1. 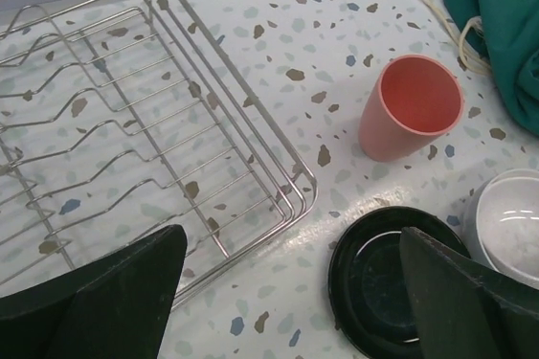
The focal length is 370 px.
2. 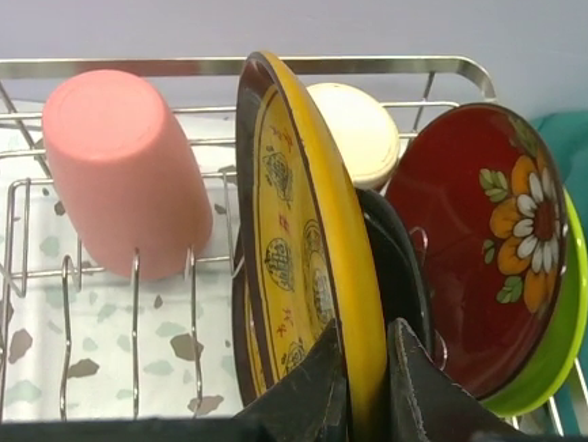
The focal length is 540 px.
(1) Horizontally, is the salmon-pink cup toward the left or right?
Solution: left
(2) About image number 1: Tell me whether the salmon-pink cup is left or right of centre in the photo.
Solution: right
